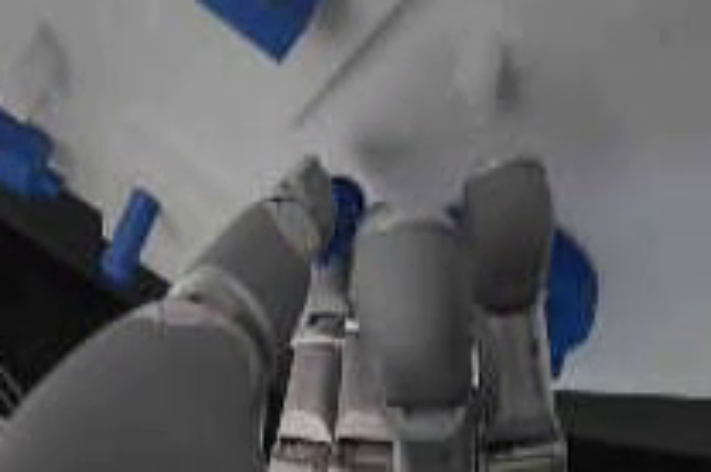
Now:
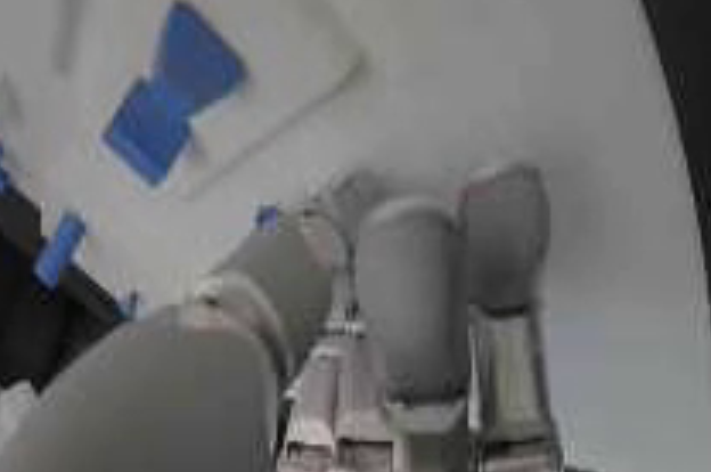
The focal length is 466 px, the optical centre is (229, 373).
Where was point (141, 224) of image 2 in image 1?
[232, 184]
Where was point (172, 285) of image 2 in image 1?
hidden
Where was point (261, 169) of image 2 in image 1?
[424, 31]
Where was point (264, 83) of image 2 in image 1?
out of view
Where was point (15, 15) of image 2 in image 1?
out of view
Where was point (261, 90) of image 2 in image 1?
out of view
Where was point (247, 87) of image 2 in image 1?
out of view
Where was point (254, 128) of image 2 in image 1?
out of view
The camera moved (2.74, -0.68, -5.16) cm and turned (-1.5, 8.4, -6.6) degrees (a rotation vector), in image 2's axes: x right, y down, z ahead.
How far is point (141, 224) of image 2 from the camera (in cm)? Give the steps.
Same point in image 1: (232, 184)
Lens distortion: too large to triangulate
Depth by eye ≈ 24.0 cm
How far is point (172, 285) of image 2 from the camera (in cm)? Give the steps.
Same point in image 1: hidden, so can't triangulate
Depth by eye ≈ 29.0 cm
